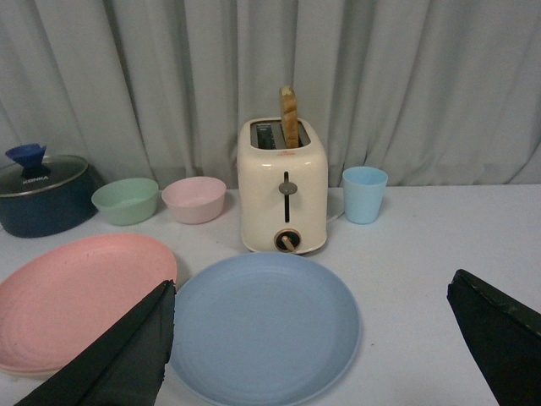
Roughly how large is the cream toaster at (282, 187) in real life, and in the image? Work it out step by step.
Real span: about 18.9 cm
Endpoints: (282, 132), (282, 251)
Span in pixels = 251 - 132 = 119 px
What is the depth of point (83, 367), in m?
0.069
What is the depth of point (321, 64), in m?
0.551
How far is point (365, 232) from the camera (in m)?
0.582
